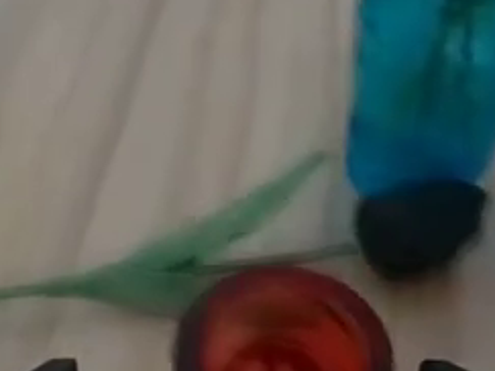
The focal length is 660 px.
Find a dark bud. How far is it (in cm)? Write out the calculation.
Position in the image: (414, 223)
Opposite edges: (359, 244), (481, 213)
Size in pixels = √((481 - 359)² + (244 - 213)²) = 126 px
Physical size ≈ 4.4 cm
Distance from the camera = focal length × physical size / size in pixels = 660 × 4.4 / 126 = 23.0 cm
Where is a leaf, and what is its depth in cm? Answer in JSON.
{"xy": [188, 245], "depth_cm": 23.7}
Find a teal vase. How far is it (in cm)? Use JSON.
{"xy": [465, 29], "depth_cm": 20.5}
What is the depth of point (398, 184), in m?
0.237
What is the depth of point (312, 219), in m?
0.262
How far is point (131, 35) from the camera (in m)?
0.324
